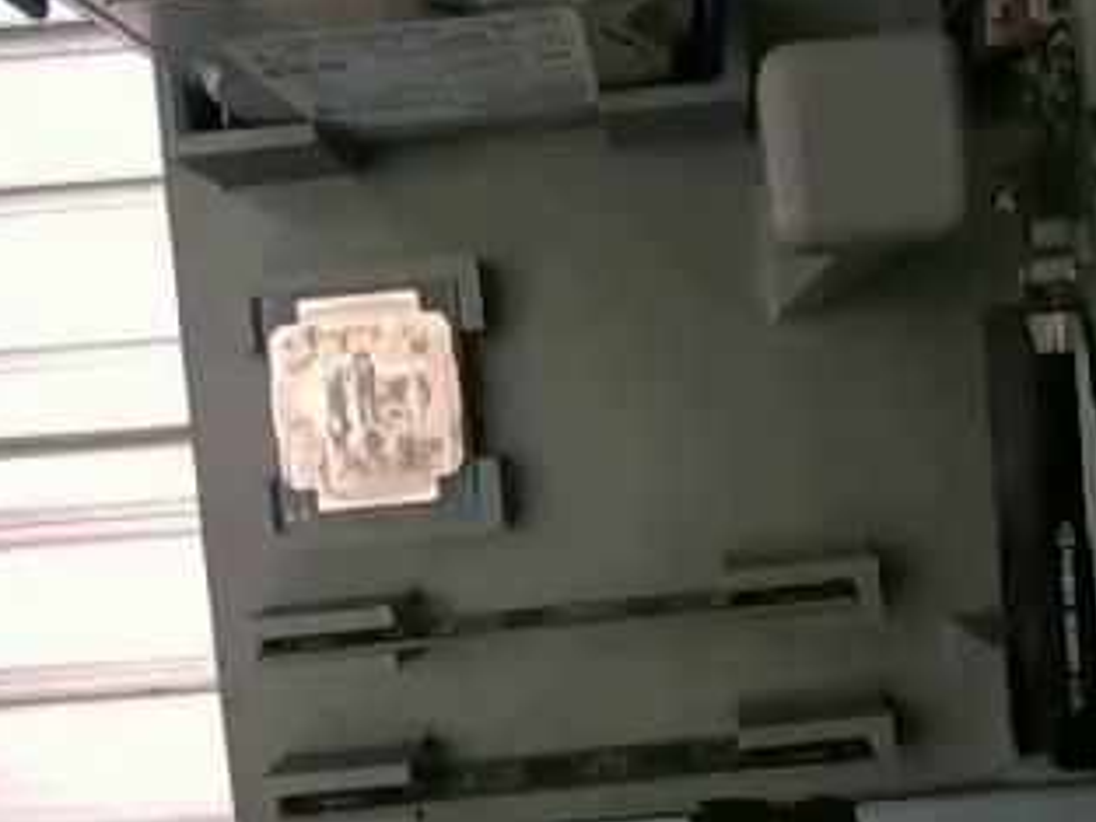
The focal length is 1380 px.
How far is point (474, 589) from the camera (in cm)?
33.4
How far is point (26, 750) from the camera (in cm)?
34.2
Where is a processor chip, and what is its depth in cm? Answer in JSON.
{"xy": [365, 376], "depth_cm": 31.9}
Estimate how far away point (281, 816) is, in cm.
31.2
